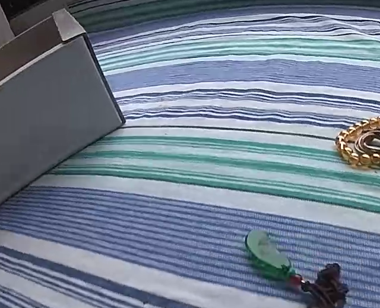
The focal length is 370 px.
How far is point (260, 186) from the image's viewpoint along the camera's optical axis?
0.22 m

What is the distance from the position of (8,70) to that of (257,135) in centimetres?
44.9

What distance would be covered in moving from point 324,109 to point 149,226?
154 mm

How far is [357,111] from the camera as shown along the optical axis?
0.25 meters

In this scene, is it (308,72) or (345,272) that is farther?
(308,72)

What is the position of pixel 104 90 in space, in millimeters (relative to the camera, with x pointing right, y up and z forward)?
(-75, 58, 313)

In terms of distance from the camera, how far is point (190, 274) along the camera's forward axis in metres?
0.18

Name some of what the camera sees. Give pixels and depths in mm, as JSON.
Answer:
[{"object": "green pendant", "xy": [266, 253], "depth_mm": 175}, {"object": "dark knot", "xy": [326, 289], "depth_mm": 143}]

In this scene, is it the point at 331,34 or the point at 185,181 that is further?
the point at 331,34

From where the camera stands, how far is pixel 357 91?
0.27 metres

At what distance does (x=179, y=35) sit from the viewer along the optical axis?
0.50 m

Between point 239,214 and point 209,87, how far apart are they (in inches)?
6.55

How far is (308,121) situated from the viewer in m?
0.26

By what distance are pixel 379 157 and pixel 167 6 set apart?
1.670 feet

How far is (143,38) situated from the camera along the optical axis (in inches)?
21.67

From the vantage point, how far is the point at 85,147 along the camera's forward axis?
330 mm

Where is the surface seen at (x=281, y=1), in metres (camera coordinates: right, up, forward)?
(0.122, 0.240, 0.511)

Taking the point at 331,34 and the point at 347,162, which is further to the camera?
the point at 331,34
